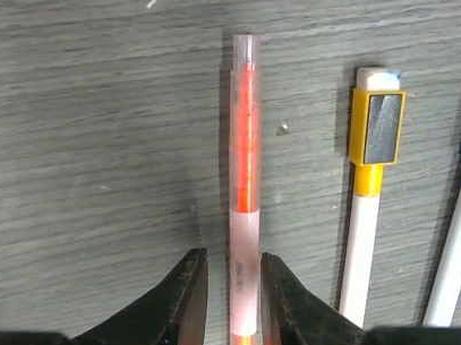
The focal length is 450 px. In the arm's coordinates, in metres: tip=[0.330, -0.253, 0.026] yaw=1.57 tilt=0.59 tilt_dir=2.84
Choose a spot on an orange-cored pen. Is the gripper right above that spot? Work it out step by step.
Orange-cored pen: at (244, 216)
Spot straight below the gripper: (230, 259)
Error right in the image ≈ 0.004 m
Error up in the image ≈ 0.016 m
Image right, in the arm's axes = (cos(yaw), sin(yaw)) = (cos(1.57), sin(1.57)) = (0.001, 1.000)
Image up, in the arm's axes = (-sin(yaw), cos(yaw)) = (-1.000, 0.001)
Move = error right × image right + error up × image up = 0.004 × (0.001, 1.000) + 0.016 × (-1.000, 0.001) = (-0.016, 0.004) m
New position = tip + move = (0.330, -0.253) + (-0.016, 0.004) = (0.314, -0.249) m
Distance to move = √((-0.016)² + 0.004²) = 0.016 m
Lined up (within 0.02 m)? 0.016 < 0.02, so yes
